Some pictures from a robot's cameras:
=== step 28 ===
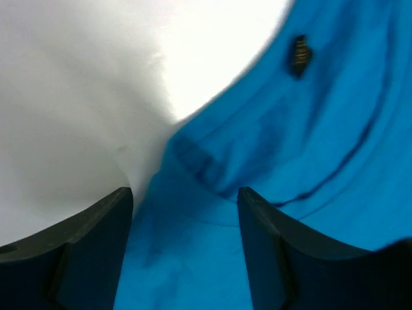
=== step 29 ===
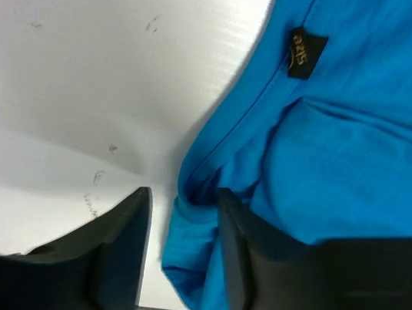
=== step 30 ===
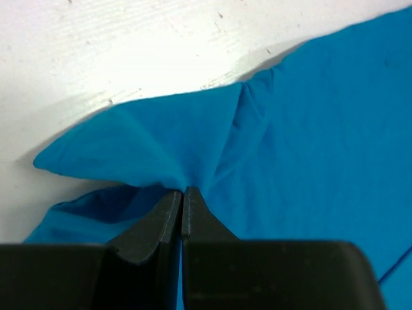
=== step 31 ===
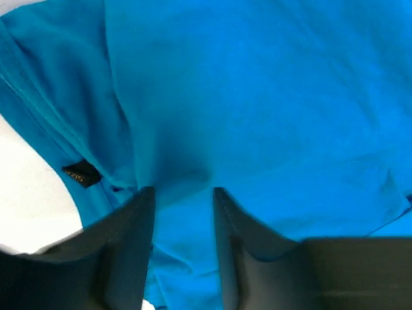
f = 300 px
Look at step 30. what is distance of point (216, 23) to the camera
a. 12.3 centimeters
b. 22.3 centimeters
b
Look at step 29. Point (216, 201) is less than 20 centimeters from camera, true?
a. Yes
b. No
a
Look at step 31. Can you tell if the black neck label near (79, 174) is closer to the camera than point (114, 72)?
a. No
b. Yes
a
